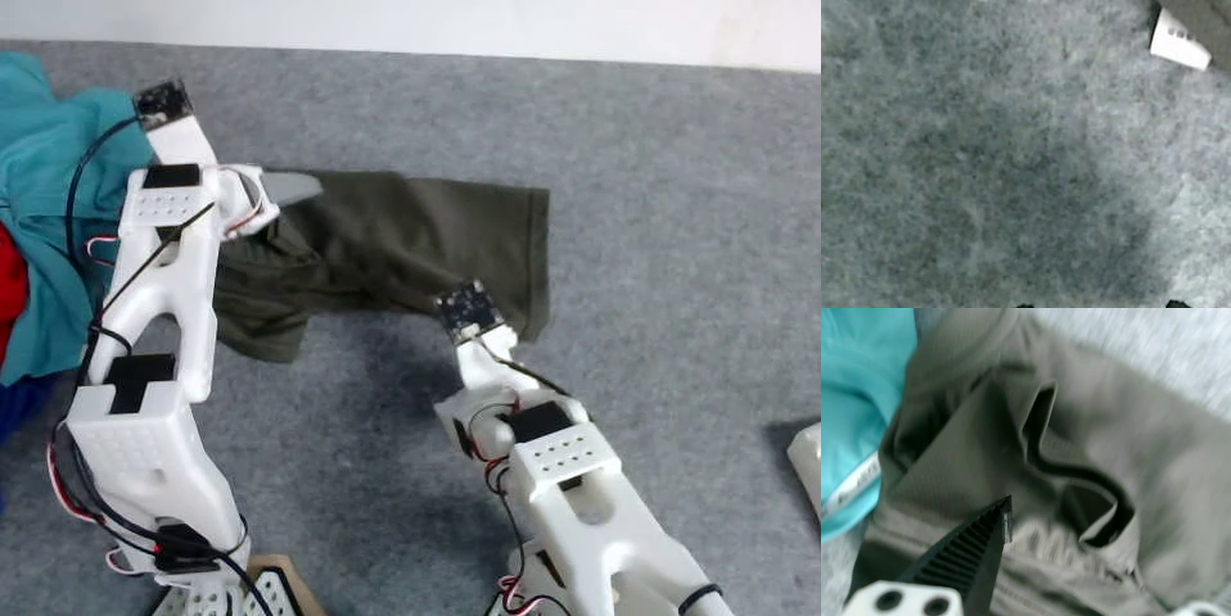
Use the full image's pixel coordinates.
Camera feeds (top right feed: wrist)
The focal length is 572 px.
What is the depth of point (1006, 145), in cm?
13.5
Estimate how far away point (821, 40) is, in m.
0.133
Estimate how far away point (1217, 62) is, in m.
0.136
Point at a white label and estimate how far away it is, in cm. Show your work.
Position in the image: (1181, 40)
Opposite edges: (1153, 29), (1205, 47)
Apparent size = √((1205 − 1153)² + (47 − 29)²) = 55 px
Real size ≈ 1.3 cm
Distance = focal length × real size / apparent size = 572 × 1.3 / 55 = 13.5 cm
